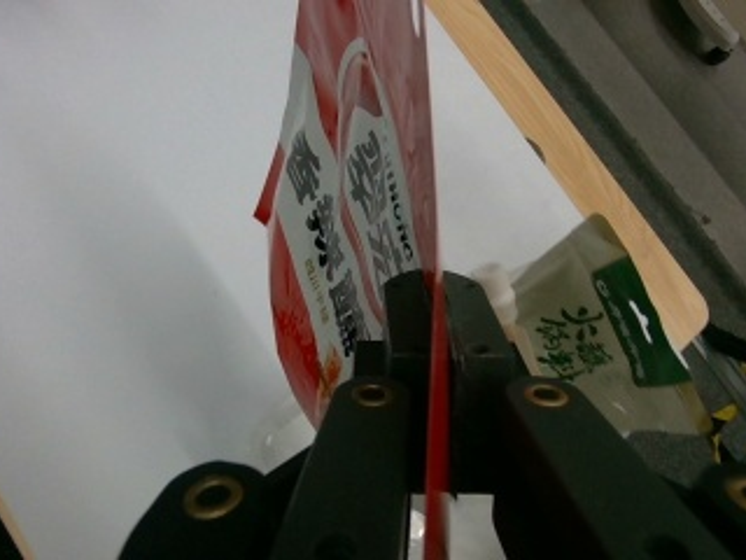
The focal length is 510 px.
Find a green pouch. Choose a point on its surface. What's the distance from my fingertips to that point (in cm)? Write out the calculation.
Where the fingertips would meet: at (423, 309), depth ≈ 11.2 cm
Green pouch: at (593, 339), depth ≈ 32.4 cm
Ahead = object depth - fingertip depth = 32.4 - 11.2 = 21.2 cm
Right of the fingertips ≈ 12.6 cm
Down from the fingertips ≈ 3.2 cm
Total distance = √(ahead² + right² + down²) = √(21.2² + 12.6² + 3.2²) = 24.9 cm
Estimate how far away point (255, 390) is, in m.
0.353
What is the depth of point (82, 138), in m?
0.372
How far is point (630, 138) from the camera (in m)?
1.429
